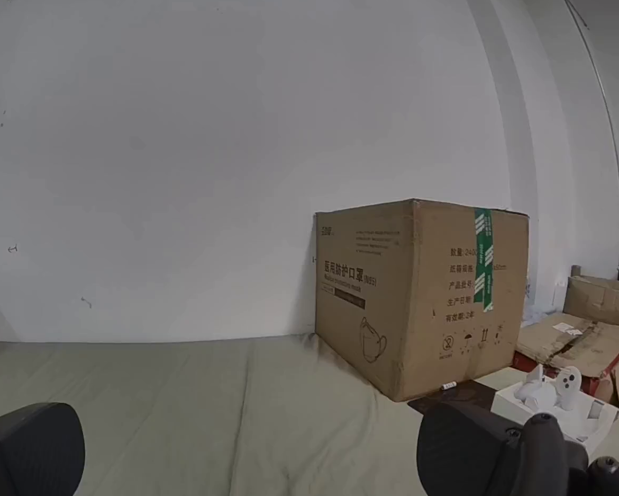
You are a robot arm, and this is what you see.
Pixel <284, 151> is how far from the camera (centimetres)? No need to be exact. Roughly 116 centimetres from the viewpoint.
Compared with pixel <163, 185>, is pixel <490, 188> closer to the camera? Answer yes or no. No.
distance camera pixel <275, 154>
(Unit: centimetres) No need to be exact. 115 centimetres or so.
What's the z-distance of pixel <317, 430> from the camera (centimetres)? No need to be exact. I'd say 56 centimetres.
What's the distance from my viewpoint to pixel <333, 340> (centimetres)? No need to be exact. 107 centimetres from the camera.
Check: pixel <500, 347> nearer than 200 centimetres to camera? Answer yes or no. Yes.
From pixel <275, 154>, how far is pixel <490, 188> (centimetres)? No need to be exact. Around 130 centimetres.
Please compute the straight-line distance between pixel <317, 430> and pixel <333, 340>. (Unit: centimetres) No need to be exact. 52 centimetres
